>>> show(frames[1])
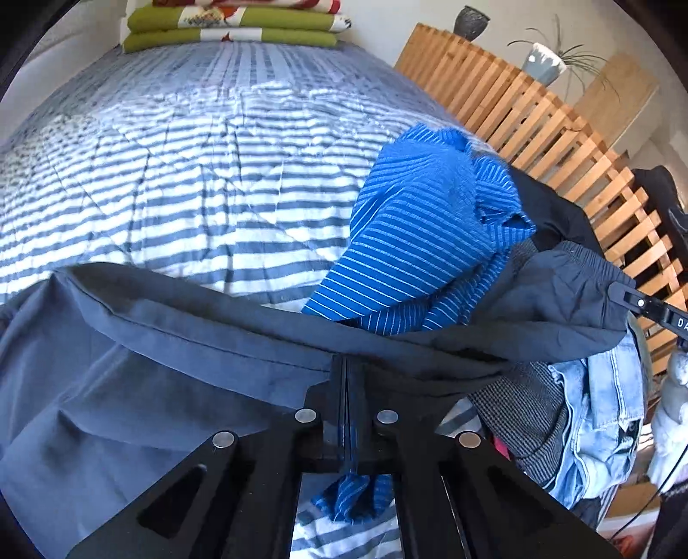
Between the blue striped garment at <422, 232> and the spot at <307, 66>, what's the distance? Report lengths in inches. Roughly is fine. They're about 27in apart.
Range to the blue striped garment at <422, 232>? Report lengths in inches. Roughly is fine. I'd say 5in.
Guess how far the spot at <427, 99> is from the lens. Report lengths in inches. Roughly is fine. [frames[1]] About 25in from the camera.
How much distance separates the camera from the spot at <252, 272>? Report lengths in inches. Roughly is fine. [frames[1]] Its depth is about 7in.
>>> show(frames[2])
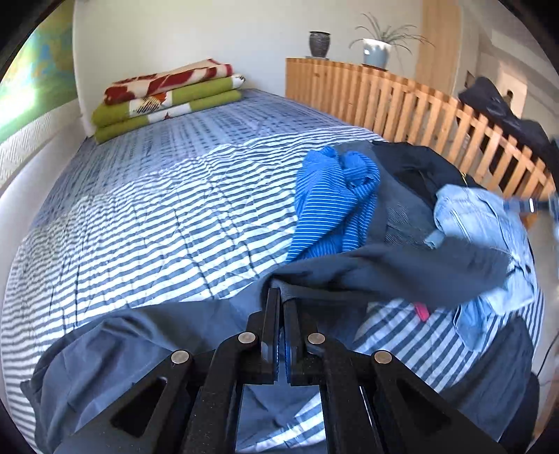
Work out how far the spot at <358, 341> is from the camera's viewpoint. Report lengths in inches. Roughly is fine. 9in from the camera.
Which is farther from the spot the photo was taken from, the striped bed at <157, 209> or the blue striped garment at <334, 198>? The striped bed, by depth.
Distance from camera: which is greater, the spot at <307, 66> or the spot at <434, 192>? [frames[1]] It would be the spot at <307, 66>.
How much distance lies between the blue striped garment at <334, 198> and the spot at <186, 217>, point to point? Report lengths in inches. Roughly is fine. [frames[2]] Approximately 10in.
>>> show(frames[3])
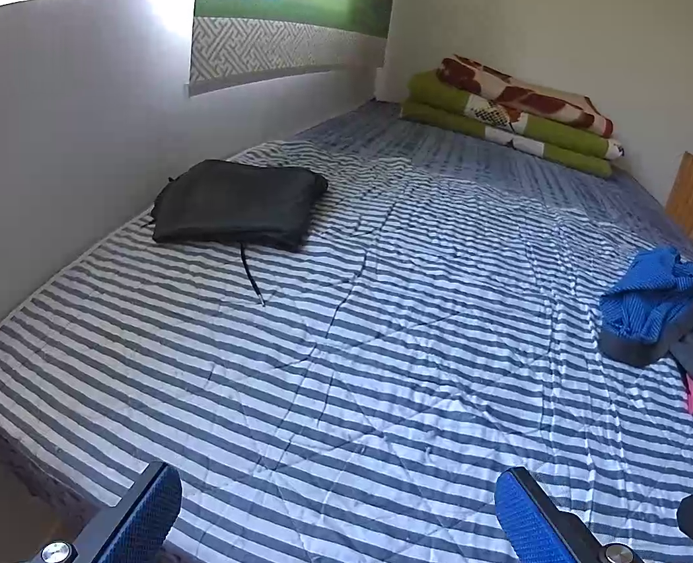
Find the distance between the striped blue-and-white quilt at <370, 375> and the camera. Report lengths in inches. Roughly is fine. Somewhere near 19in.
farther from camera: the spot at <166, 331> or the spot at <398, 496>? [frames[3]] the spot at <166, 331>
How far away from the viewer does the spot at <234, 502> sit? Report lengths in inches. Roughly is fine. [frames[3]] Estimated at 13in.
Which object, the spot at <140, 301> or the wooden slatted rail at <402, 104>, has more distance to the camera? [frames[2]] the wooden slatted rail at <402, 104>
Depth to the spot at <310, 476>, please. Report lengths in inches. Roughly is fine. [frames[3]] Close to 14in.
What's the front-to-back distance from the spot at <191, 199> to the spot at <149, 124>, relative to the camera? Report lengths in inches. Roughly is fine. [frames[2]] The spot at <149, 124> sits 18in further back.
